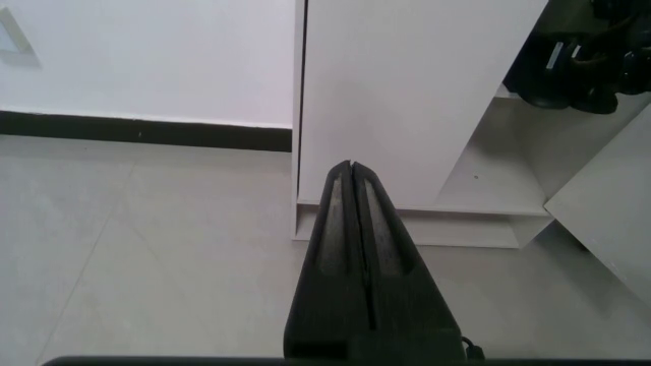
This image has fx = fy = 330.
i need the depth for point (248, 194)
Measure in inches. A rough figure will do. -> 32 in
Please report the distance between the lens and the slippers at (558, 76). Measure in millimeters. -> 488 mm
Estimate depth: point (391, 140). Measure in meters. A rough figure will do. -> 0.51 m
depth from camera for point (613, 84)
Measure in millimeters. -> 438 mm
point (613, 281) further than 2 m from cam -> No
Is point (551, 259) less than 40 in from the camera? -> Yes
